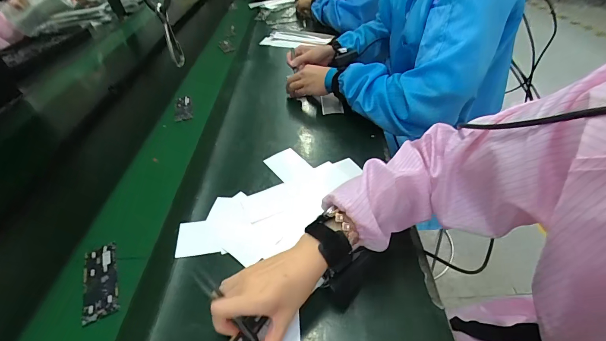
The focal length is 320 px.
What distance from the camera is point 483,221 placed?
32.5cm

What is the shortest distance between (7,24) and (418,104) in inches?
64.54

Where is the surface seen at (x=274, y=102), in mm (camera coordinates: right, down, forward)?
(-68, -165, 768)

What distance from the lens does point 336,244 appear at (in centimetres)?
36.6

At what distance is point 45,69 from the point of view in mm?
1256

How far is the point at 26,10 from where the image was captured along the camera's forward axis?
4.098 feet

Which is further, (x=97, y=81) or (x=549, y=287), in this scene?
(x=97, y=81)

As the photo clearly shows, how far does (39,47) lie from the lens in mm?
1143

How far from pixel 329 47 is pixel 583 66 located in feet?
1.985

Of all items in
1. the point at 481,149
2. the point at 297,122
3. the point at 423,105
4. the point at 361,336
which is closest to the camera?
the point at 481,149

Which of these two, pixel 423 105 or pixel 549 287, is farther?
pixel 423 105

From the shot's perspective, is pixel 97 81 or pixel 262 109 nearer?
pixel 262 109

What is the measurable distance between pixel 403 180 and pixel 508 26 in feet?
1.186

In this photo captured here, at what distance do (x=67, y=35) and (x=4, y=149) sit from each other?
1.715 ft

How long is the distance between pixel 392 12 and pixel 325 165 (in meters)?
0.443

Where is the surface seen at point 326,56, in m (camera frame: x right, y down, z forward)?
(0.058, -0.287, 0.796)

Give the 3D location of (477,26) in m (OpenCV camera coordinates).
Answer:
(0.257, -0.212, 0.468)

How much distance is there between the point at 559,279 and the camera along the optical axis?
23.5cm

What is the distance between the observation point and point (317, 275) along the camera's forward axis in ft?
1.183

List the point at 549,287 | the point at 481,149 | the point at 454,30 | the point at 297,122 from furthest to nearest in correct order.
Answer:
1. the point at 297,122
2. the point at 454,30
3. the point at 481,149
4. the point at 549,287

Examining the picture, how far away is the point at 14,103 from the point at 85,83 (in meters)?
0.527

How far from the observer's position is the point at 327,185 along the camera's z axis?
573 millimetres

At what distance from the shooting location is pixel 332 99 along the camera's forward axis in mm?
706
